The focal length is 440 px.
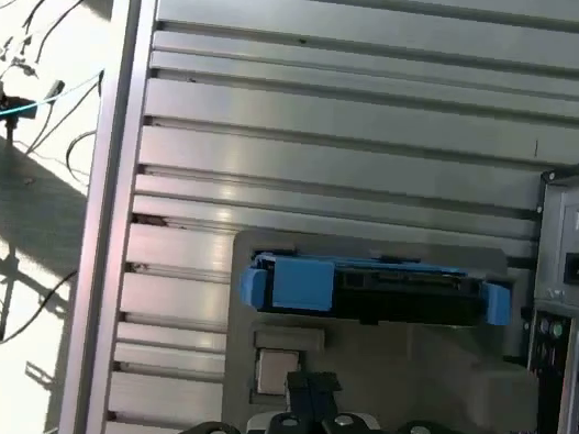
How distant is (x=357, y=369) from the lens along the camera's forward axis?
1.111 feet

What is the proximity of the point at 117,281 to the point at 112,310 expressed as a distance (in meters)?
0.023

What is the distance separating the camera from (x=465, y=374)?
0.753ft

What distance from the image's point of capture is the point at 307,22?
36.4cm

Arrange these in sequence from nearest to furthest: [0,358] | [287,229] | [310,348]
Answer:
[310,348] → [287,229] → [0,358]

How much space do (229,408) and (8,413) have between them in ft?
3.753

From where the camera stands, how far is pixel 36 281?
1162mm

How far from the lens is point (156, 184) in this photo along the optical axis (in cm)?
35.3

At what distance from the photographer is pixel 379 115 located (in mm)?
362

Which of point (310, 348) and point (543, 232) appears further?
point (543, 232)

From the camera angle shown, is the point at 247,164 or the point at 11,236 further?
the point at 11,236

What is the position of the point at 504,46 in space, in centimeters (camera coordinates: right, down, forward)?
(18.0, -14.3, 36.8)

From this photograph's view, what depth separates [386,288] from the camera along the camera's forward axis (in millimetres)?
197

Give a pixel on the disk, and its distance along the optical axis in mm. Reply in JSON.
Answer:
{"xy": [371, 286], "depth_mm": 197}

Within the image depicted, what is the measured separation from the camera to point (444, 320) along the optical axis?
19.7 centimetres

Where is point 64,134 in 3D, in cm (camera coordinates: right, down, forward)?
(-62.2, -22.8, 118.9)

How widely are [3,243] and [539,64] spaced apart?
128.3 centimetres

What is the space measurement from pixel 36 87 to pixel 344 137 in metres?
1.153
